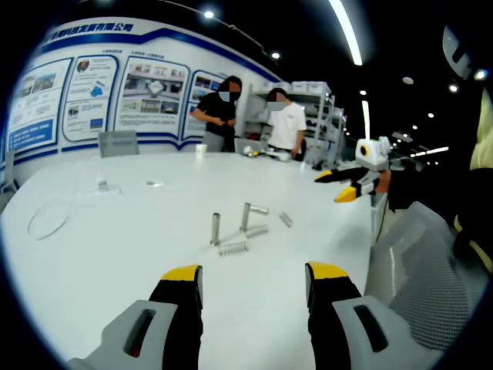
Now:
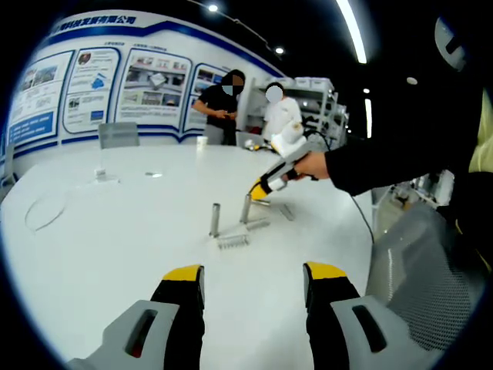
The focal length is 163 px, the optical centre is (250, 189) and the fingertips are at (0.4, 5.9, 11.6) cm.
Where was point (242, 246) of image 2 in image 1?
[242, 253]
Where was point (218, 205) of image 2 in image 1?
[218, 214]
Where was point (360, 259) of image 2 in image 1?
[359, 261]
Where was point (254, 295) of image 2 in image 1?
[254, 299]
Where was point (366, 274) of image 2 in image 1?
[365, 276]
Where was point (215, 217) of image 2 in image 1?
[215, 226]
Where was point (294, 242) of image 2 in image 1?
[293, 247]
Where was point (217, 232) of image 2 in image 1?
[218, 240]
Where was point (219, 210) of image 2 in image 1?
[219, 219]
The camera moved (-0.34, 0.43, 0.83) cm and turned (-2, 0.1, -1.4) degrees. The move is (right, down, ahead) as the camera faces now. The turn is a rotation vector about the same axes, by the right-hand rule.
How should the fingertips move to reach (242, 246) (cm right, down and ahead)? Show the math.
Match in image 1: (242, 253)
Lens distortion: small
Without the rotation = (242, 253) rotated by (2, -0.1, 1.4) degrees = (240, 246)
Shift in x = 240 - 242 = -2 px, too small to triangulate
Estimated depth ≈ 24.7 cm
Right of the camera ≈ -1.3 cm
Down from the camera ≈ 9.1 cm
From the fingertips = (right, down, depth) - fingertips = (-1.3, 9.1, 24.7) - (0.4, 5.9, 11.6) = (-1.7, 3.2, 13.1) cm
Between the fingers? no
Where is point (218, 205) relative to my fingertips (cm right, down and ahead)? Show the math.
Match in image 1: (218, 214)
Lens distortion: small
Without the rotation = (218, 214) rotated by (2, -0.1, 1.4) degrees = (217, 207)
Shift in y = 207 - 205 = 2 px, too small to triangulate
Estimated depth ≈ 23.6 cm
Right of the camera ≈ -4.8 cm
Down from the camera ≈ 2.4 cm
From the fingertips = (right, down, depth) - fingertips = (-4.8, 2.4, 23.6) - (0.4, 5.9, 11.6) = (-5.2, -3.5, 12.0) cm
Between the fingers? no
